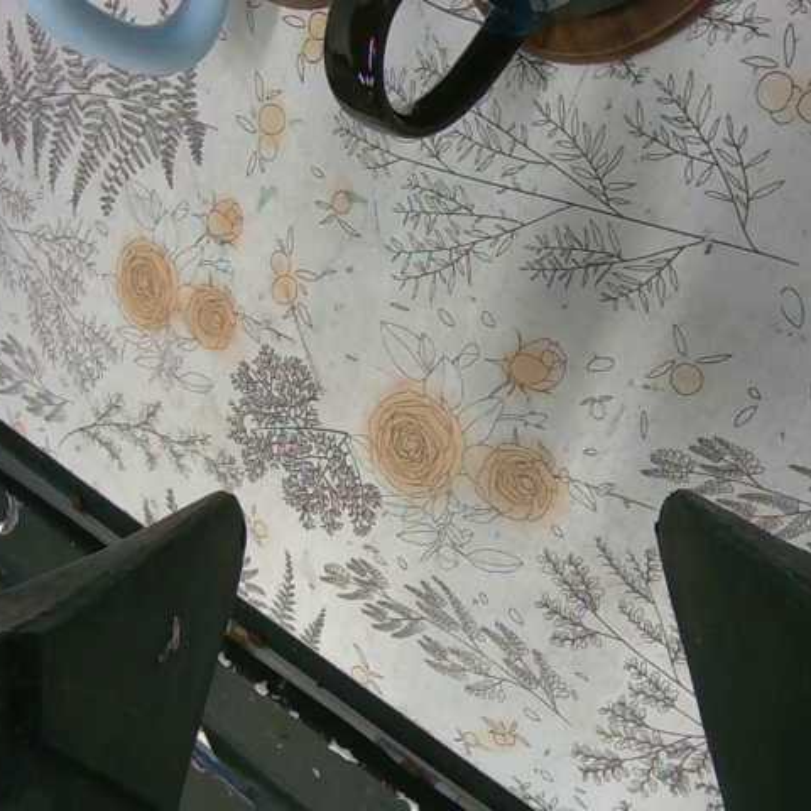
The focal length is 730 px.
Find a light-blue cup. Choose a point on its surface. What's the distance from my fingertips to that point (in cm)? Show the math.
Where the fingertips would meet: at (450, 504), depth ≈ 14.9 cm
Light-blue cup: at (161, 49), depth ≈ 22.4 cm
Ahead = object depth − fingertip depth = 22.4 − 14.9 = 7.5 cm
Right of the fingertips ≈ -9.0 cm
Down from the fingertips ≈ -13.1 cm
Total distance = √(ahead² + right² + down²) = √(7.5² + (-9.0)² + (-13.1)²) = 17.6 cm
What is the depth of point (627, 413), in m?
0.218
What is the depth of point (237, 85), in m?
0.268
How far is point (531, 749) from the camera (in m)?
0.259
